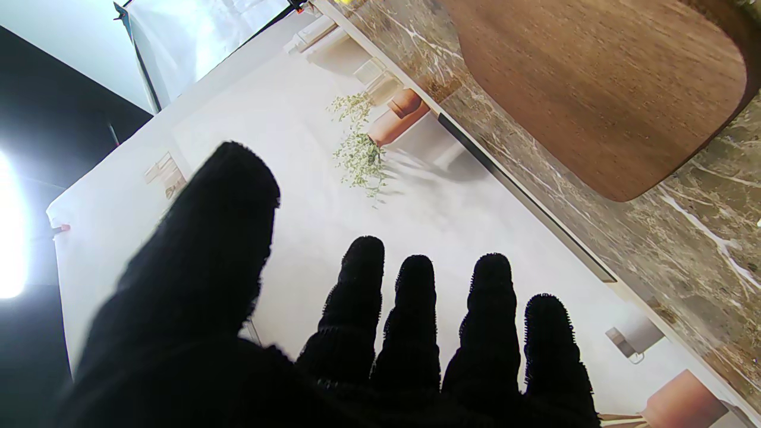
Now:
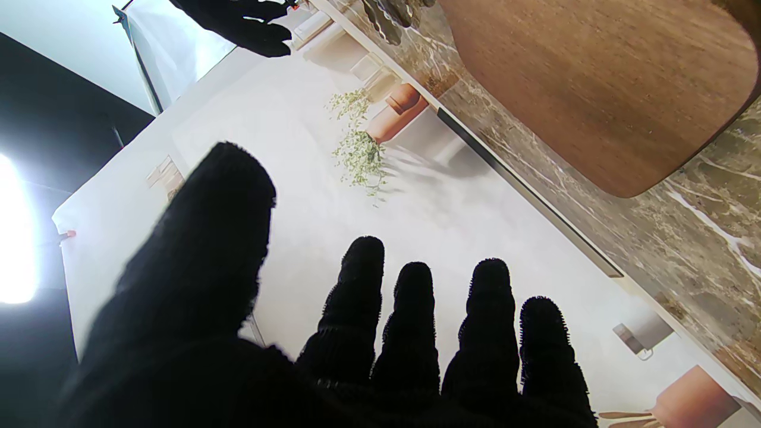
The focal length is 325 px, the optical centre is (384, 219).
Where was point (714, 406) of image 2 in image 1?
[702, 409]
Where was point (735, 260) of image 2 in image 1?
[723, 262]
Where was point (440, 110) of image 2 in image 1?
[441, 115]
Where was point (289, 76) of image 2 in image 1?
[291, 79]
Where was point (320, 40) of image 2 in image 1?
[324, 43]
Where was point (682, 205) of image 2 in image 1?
[674, 209]
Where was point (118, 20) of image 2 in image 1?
[118, 17]
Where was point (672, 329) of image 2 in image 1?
[662, 334]
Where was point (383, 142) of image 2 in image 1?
[384, 145]
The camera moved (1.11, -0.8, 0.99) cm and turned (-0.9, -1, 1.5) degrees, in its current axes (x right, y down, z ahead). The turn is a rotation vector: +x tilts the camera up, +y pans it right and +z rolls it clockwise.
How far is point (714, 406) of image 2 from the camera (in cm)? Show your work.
Same point in image 1: (702, 409)
Lens distortion: too large to triangulate
Depth by eye: about 46.9 cm
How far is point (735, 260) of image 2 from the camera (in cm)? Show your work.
Same point in image 1: (723, 262)
Lens distortion: too large to triangulate
Depth by eye: about 25.5 cm
